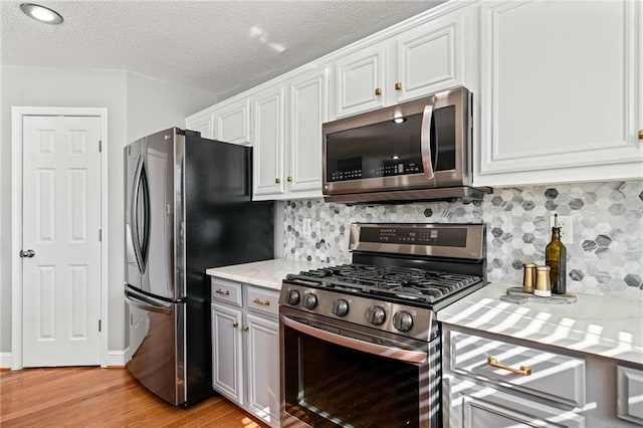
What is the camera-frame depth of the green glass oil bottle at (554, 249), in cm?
154.7
